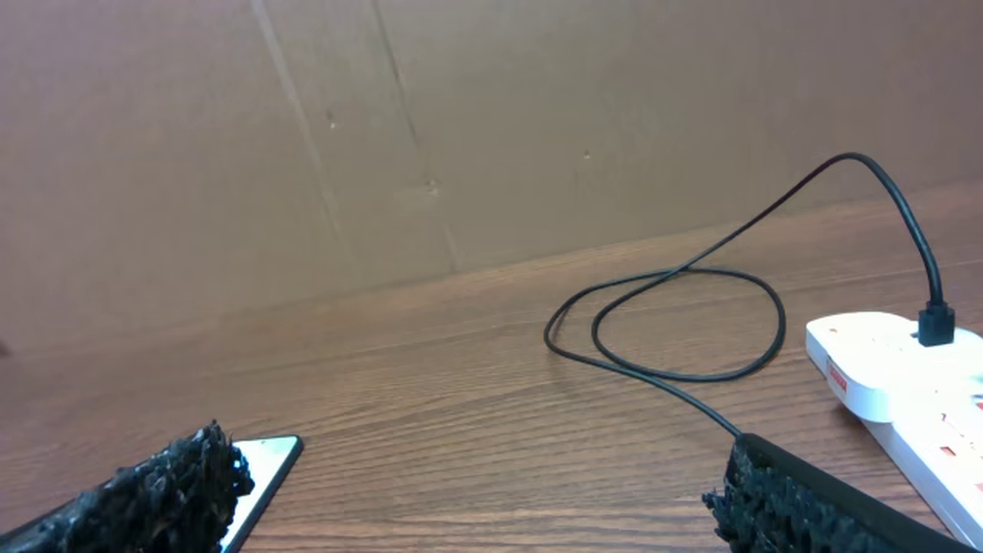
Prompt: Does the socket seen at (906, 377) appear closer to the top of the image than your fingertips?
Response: Yes

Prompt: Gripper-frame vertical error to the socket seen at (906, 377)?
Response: Down 8.1cm

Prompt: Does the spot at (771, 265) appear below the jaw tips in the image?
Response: No

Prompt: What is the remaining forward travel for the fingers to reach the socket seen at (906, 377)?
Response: 13.7cm

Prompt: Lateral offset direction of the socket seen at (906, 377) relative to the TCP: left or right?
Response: Right

